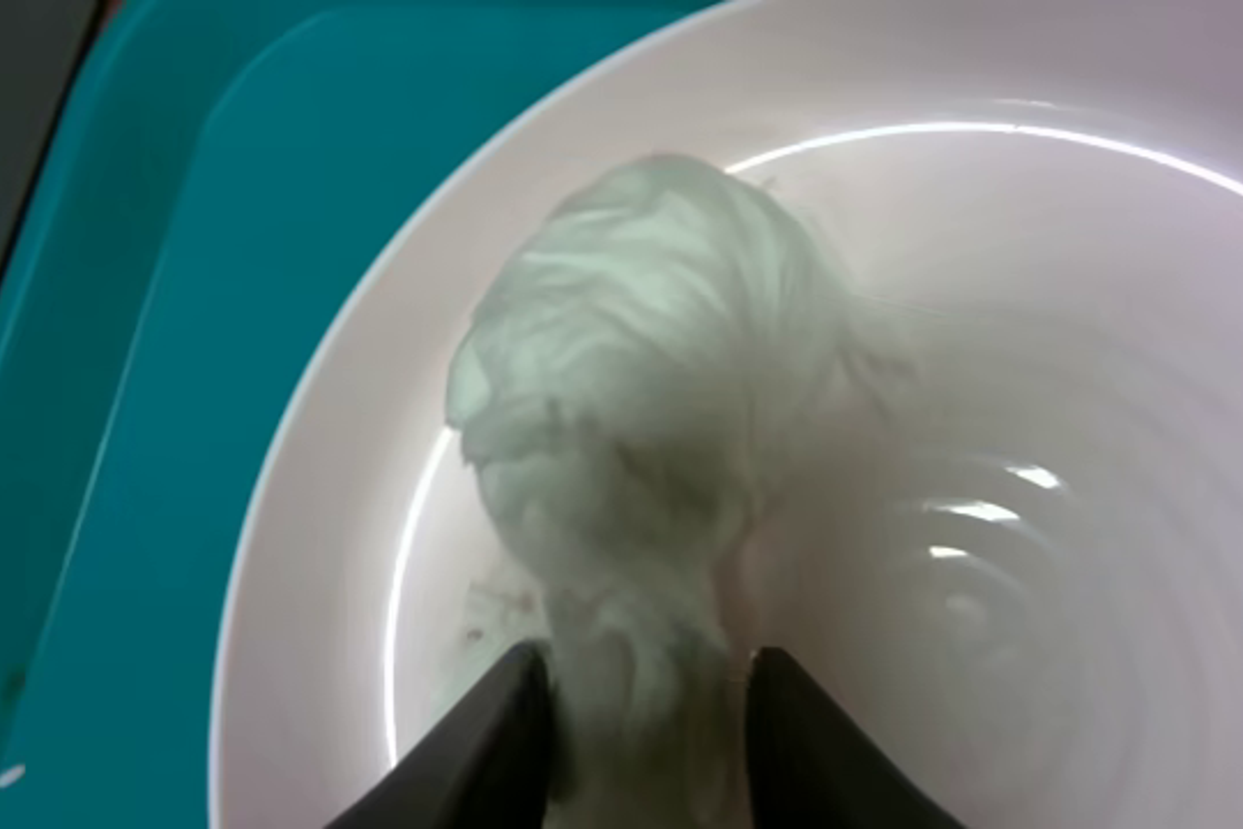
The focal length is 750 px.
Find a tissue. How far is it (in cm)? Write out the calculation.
Position in the image: (631, 394)
Endpoints: (557, 713), (716, 169)
Span in pixels = √((716 − 557)² + (713 − 169)²) = 567 px
True span ≈ 7.5 cm
Depth = focal length × true span ÷ span in pixels = 750 × 7.5 ÷ 567 = 9.9 cm
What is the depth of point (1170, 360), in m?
0.10
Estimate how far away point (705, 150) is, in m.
0.11
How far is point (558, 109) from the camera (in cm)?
10.2
